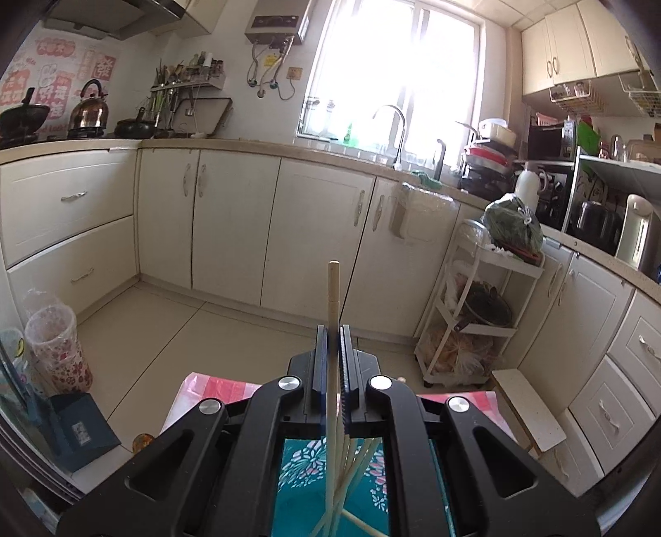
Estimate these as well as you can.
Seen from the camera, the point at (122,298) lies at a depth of thirty-nine inches.
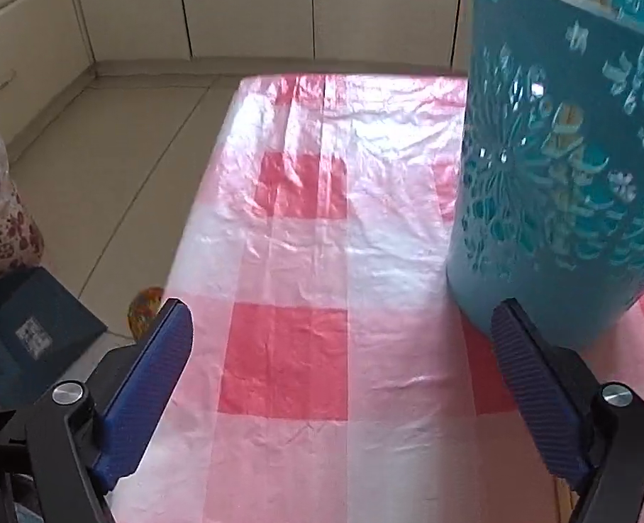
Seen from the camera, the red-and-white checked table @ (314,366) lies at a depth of eight inches.
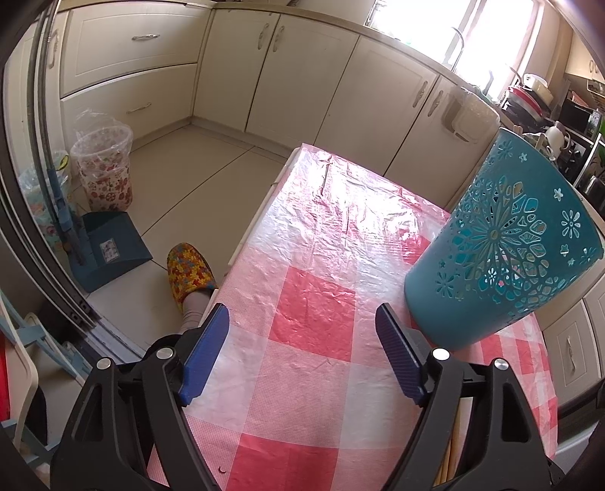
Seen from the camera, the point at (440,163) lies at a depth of thirty-six inches.
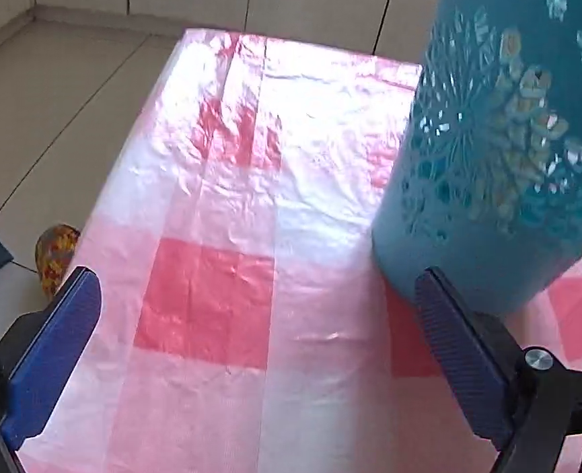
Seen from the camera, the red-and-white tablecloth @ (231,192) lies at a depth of nine inches.
